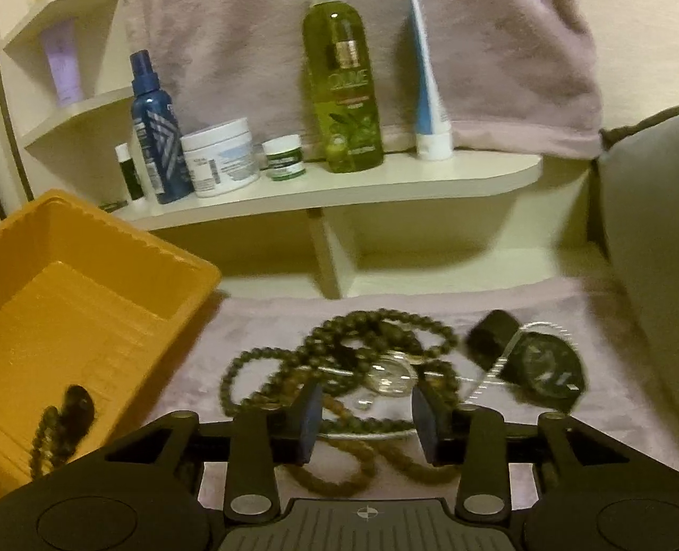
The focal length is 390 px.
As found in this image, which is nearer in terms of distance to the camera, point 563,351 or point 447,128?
point 563,351

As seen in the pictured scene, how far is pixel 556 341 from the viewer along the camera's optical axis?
0.20m

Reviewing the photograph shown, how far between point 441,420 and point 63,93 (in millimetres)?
460

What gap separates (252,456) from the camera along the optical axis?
0.227 ft

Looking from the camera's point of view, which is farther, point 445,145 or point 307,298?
point 307,298

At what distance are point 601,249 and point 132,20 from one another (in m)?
0.53

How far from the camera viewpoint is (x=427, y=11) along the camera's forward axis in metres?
0.26

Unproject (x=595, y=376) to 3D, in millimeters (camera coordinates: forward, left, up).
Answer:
(195, -152, -60)

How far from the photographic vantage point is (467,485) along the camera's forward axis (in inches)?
2.28

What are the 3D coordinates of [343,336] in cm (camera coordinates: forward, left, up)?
(24.9, -0.2, -3.8)

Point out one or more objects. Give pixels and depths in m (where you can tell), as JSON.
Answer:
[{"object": "lilac cloth", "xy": [272, 321], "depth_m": 0.315}, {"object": "black watch", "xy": [543, 369], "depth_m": 0.193}, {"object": "tangled bead strands", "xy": [347, 353]}]

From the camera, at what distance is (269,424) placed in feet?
0.28

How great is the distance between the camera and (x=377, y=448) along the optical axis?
194mm

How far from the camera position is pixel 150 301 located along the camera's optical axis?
0.34m

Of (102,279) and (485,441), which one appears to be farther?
(102,279)

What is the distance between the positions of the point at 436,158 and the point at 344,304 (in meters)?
0.14

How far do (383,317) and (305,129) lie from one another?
187mm

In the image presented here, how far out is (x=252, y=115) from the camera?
34.1cm
